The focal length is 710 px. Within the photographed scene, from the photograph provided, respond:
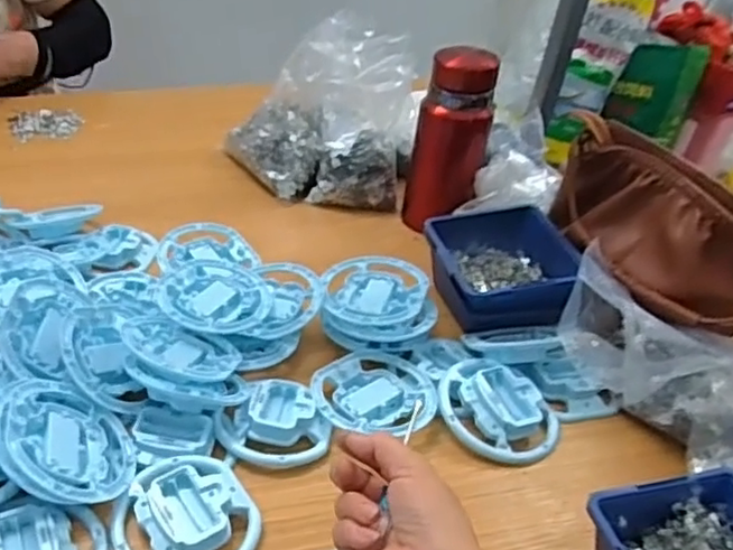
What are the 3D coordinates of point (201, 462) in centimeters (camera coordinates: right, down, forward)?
(-12.5, 14.1, 51.4)

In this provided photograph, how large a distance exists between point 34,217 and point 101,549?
0.449 m

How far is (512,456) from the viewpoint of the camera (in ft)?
1.907

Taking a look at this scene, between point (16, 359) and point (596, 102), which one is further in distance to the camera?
point (596, 102)

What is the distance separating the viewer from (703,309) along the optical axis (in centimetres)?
66.5

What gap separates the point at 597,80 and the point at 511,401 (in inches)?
57.51

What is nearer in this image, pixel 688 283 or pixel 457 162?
pixel 688 283

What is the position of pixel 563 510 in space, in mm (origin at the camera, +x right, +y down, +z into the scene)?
(145, 179, 549)

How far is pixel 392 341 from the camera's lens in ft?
2.117

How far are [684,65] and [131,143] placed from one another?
1.523m

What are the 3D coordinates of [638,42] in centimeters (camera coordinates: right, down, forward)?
(66.4, -57.5, 194.1)

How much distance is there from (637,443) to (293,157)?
20.14 inches

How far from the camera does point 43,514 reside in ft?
1.512

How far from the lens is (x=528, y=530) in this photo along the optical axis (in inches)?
21.17

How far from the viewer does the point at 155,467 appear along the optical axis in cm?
50.4

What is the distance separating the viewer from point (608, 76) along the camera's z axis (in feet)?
6.220

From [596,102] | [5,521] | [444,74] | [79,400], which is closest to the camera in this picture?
[5,521]

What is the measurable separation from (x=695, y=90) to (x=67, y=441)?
192.5 centimetres

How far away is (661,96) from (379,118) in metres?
1.339

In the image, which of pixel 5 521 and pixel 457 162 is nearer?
pixel 5 521

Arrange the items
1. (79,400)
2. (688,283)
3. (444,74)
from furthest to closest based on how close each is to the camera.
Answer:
(444,74)
(688,283)
(79,400)

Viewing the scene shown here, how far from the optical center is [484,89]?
80.2cm

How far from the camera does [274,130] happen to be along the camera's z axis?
3.037 feet
